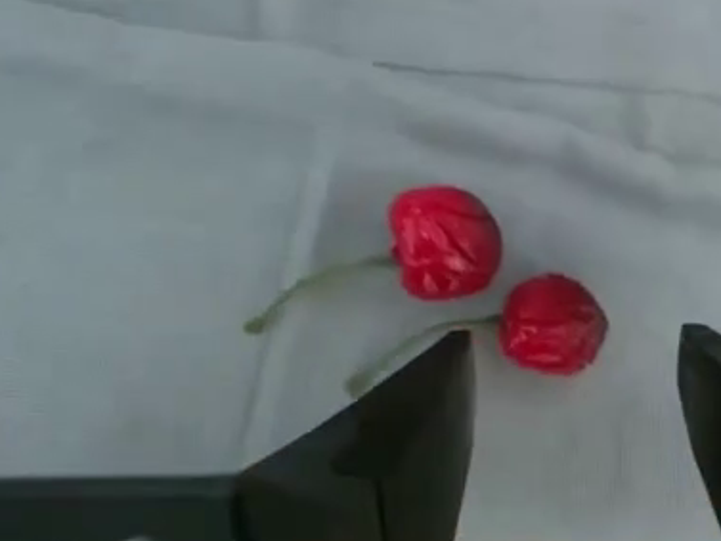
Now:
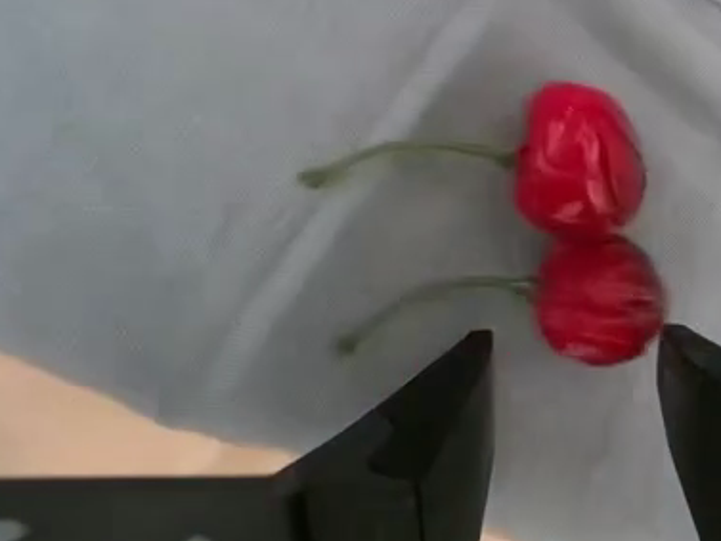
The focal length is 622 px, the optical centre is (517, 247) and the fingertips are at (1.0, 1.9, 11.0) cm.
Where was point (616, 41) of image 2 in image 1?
[438, 137]
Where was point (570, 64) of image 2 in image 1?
[410, 170]
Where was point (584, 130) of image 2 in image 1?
[426, 225]
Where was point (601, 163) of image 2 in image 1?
[451, 242]
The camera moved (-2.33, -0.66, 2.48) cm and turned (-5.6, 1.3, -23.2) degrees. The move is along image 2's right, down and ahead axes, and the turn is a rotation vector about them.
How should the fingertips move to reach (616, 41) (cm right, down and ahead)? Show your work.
In image 1: (438, 137)
Lens distortion: small
Corrected for the turn = (438, 137) rotated by (5.6, -1.3, 23.2) degrees = (485, 48)
Shift in x = 485 - 616 = -131 px
Pixels from centre = 485 - 517 = -32 px
Depth = (focal length * move right - pixels from centre * move ahead) / shift = (622 * (-2.33) - (-32) * 2.48) / (-131) = (-1449.26 - (-79.36)) / (-131) = -1369.9 / (-131) = 10.5 cm
Right of the camera = (x - centre x) * depth / focal length = (616 - 517) * 10.5 / 622 = 1.7 cm
Down from the camera = (y - centre y) * depth / focal length = (41 - 247) * 10.5 / 622 = -3.5 cm
From the fingertips = (right, down, depth) - fingertips = (1.7, -3.5, 10.5) - (1.0, 1.9, 11.0) = (0.7, -5.4, -0.5) cm
Between the fingers? no
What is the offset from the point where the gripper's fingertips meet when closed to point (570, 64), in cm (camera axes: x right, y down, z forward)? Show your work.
In image 1: (410, 170)
Lens distortion: small
Corrected for the turn = (410, 170) rotated by (5.6, -1.3, 23.2) degrees = (446, 69)
Shift in x = 446 - 570 = -124 px
Pixels from centre = 446 - 517 = -71 px
Depth = (focal length * move right - pixels from centre * move ahead) / shift = (622 * (-2.33) - (-71) * 2.48) / (-124) = (-1449.26 - (-176.08)) / (-124) = -1273.18 / (-124) = 10.3 cm
Right of the camera = (x - centre x) * depth / focal length = (570 - 517) * 10.3 / 622 = 0.9 cm
Down from the camera = (y - centre y) * depth / focal length = (64 - 247) * 10.3 / 622 = -3.0 cm
From the fingertips = (right, down, depth) - fingertips = (0.9, -3.0, 10.3) - (1.0, 1.9, 11.0) = (-0.1, -4.9, -0.7) cm
Between the fingers? no
